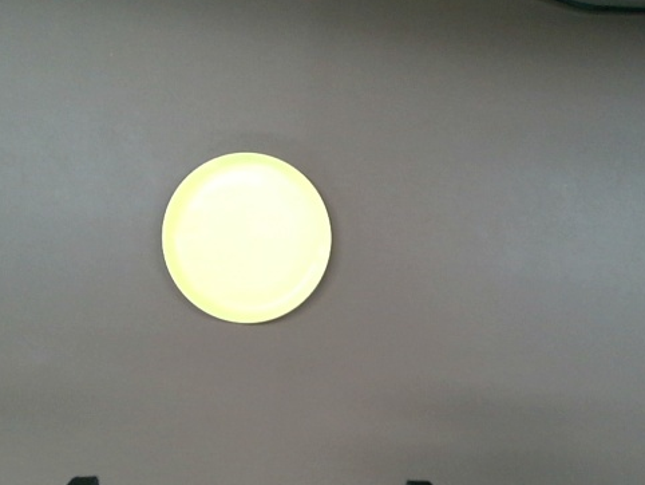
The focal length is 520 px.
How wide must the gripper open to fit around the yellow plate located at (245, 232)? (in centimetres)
18.7 cm.

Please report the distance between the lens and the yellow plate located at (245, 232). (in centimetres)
58.0 cm.

